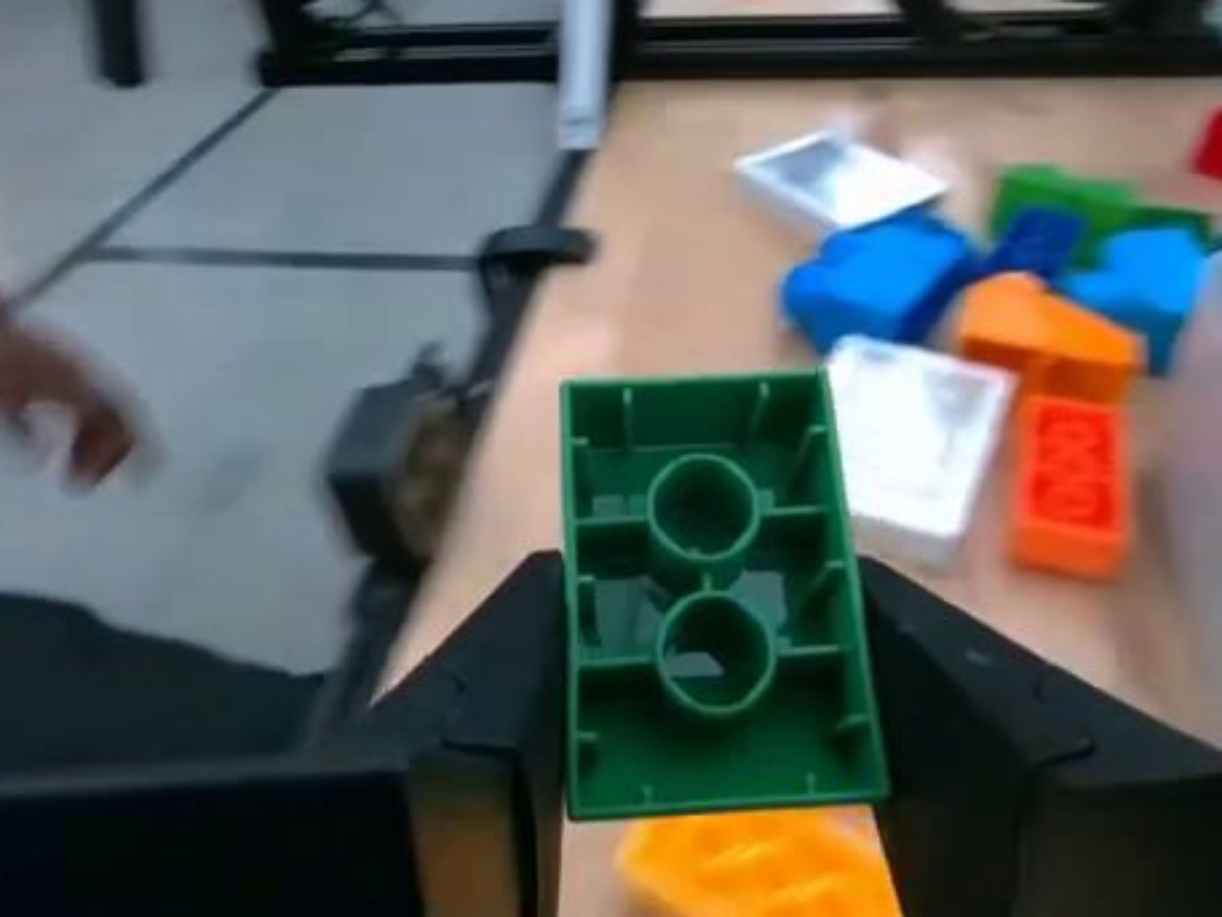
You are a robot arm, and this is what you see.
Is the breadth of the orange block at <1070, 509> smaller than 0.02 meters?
no
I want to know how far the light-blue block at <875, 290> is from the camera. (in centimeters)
34 centimeters
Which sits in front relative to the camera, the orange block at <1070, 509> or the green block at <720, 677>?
the green block
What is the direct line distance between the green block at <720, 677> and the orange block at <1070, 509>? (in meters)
0.21 meters
